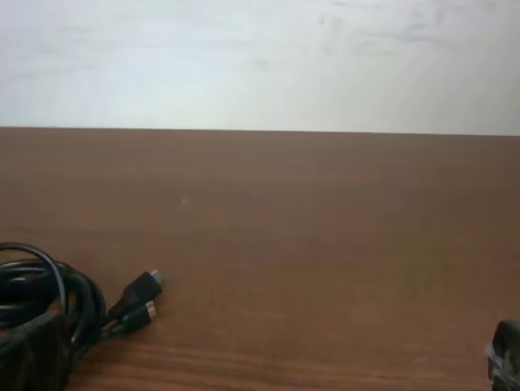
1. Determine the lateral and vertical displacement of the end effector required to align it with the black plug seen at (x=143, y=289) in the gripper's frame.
Left 11.0 cm, down 13.7 cm
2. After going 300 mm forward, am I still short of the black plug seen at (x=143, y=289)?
No
